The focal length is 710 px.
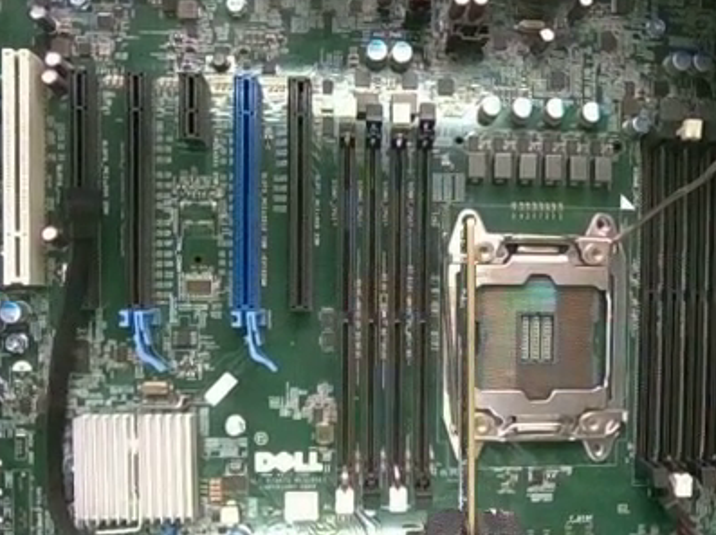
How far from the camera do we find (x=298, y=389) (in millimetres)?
286

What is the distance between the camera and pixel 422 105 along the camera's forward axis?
0.900 feet

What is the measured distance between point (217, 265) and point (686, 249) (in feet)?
0.633

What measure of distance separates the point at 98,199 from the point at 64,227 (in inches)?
0.62

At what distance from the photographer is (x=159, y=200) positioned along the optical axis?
0.288m

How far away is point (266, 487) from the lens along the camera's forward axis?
28.4 centimetres

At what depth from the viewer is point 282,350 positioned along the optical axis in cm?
28.6

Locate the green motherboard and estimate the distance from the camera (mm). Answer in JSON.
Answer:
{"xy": [195, 289], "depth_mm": 287}

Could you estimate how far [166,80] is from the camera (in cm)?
29.0

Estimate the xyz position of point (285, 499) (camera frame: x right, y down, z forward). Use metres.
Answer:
(-0.029, 0.094, 0.284)

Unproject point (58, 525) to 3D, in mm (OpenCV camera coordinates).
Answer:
(-115, 99, 278)

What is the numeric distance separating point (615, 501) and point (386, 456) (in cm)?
10.0

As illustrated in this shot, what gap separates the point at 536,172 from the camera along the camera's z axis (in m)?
0.287

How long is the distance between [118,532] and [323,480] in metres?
0.081

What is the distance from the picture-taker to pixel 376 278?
0.936 feet
